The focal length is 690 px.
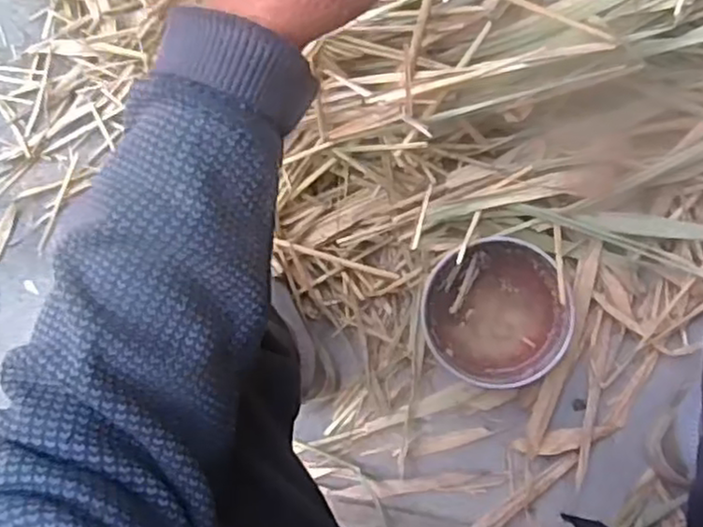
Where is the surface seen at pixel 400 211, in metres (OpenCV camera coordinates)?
(0.054, -0.058, 0.772)

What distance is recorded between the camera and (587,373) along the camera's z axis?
2.615 ft

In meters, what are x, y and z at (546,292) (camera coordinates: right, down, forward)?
(0.225, 0.034, 0.802)

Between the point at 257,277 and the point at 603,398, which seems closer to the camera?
the point at 257,277

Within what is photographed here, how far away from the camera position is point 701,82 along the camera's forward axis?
27.13 inches

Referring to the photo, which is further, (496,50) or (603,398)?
(603,398)

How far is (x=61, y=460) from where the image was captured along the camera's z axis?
0.282 m

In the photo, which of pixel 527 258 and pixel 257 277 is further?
pixel 527 258

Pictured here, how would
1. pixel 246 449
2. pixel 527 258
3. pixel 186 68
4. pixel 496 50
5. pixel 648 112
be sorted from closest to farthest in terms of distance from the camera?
pixel 186 68, pixel 246 449, pixel 496 50, pixel 648 112, pixel 527 258

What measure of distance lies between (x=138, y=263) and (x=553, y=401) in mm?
624

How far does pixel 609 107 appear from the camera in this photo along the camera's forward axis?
71.3cm

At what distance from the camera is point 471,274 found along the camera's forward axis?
803mm

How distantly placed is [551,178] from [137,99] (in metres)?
0.530

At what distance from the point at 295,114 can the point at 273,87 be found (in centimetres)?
2.8

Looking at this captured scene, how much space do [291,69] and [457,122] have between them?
0.421m

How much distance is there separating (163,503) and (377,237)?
0.540 m

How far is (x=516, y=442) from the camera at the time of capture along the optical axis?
81.8 centimetres

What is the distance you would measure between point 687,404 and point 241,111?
0.651 meters

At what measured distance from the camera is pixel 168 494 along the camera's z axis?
30.0 centimetres

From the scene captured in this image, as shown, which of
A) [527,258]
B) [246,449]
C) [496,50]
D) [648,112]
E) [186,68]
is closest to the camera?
[186,68]

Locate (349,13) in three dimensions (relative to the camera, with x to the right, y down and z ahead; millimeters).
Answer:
(-1, -113, 315)

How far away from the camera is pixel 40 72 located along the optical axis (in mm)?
888

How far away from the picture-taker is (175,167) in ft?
0.987
